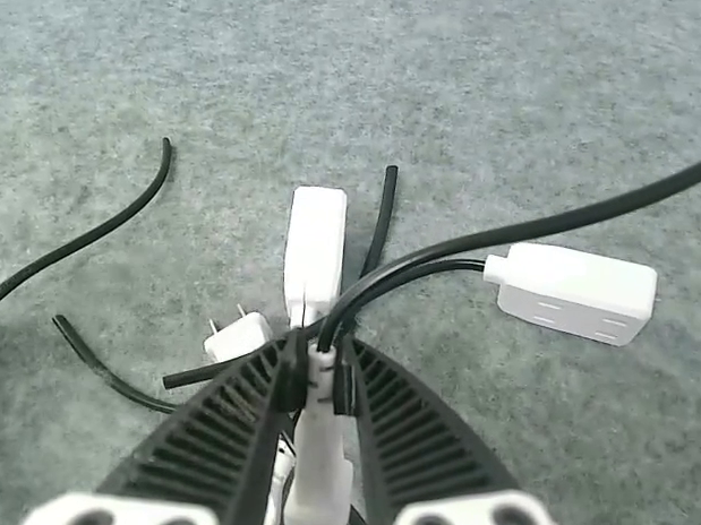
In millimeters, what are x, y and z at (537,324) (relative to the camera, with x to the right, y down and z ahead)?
(72, 24, 197)

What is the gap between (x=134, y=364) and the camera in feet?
0.653

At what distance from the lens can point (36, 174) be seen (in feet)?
0.849

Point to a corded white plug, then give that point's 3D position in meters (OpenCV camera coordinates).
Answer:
(321, 480), at (-0.007, 0.054, 0.127)

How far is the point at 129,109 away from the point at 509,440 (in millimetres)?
252

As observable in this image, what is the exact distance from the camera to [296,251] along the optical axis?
19.0 cm

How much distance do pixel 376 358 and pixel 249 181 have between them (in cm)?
15.8

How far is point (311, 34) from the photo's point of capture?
31.2cm

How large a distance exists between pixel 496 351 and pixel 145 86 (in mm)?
240

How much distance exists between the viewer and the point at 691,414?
0.176m

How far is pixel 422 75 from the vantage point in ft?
0.935

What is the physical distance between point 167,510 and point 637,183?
23.6cm

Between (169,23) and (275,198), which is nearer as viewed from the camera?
(275,198)

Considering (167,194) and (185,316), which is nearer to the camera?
(185,316)

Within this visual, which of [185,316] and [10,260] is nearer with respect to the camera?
[185,316]

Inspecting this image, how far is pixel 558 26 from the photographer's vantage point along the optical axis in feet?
0.992

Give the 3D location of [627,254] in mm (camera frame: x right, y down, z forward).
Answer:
(116, -4, 213)

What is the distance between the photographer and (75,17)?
0.338m
